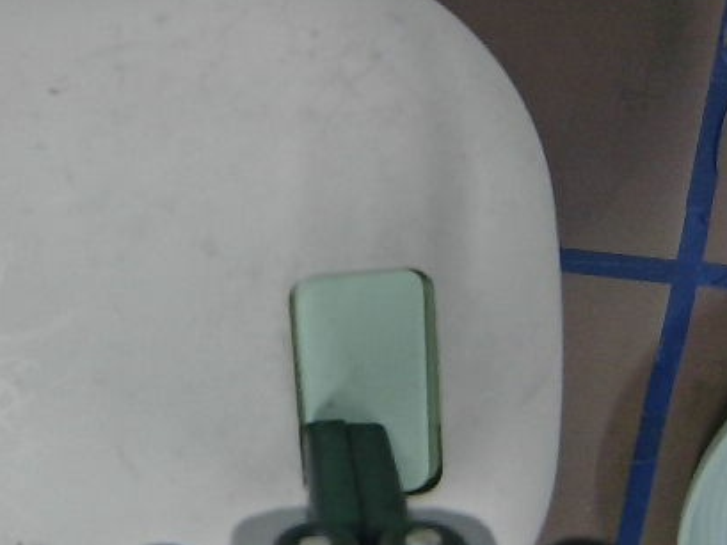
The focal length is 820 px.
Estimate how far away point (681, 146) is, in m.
0.318
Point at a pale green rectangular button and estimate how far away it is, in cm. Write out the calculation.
Location: (365, 352)
Edges: (298, 387), (436, 378)
Apparent span = √((436 − 298)² + (387 − 378)²) = 138 px
True span ≈ 2.5 cm
Depth = focal length × true span ÷ apparent span = 820 × 2.5 ÷ 138 = 14.9 cm
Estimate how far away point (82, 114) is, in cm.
14.3
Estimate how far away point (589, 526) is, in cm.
35.4
